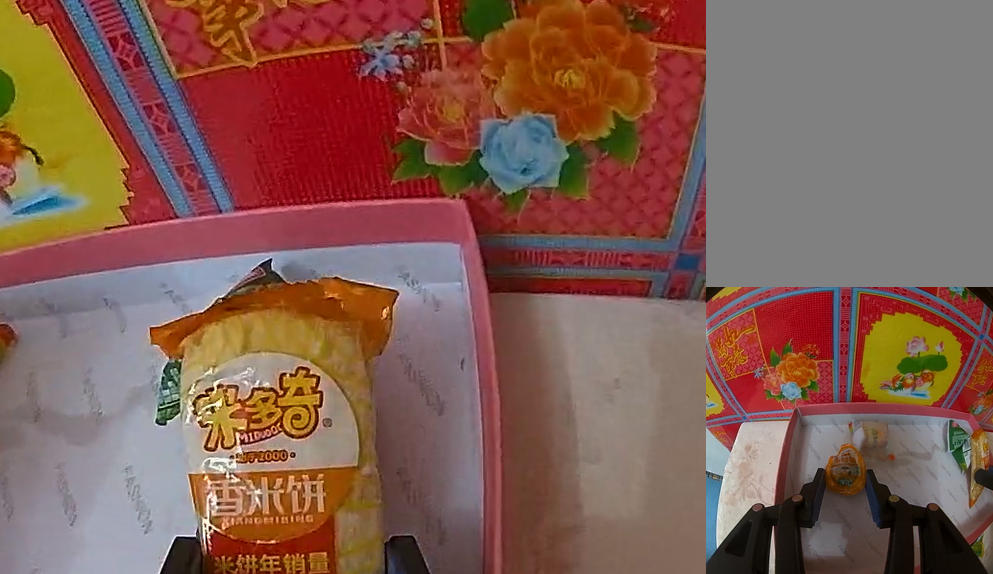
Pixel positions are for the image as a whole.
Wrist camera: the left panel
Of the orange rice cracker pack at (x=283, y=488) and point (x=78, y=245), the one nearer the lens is the orange rice cracker pack at (x=283, y=488).
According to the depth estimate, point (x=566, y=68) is 4.9 in from the camera.
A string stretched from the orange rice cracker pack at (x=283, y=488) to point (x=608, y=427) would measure 3.6 in.
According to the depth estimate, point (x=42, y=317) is 8.1 in from the camera.
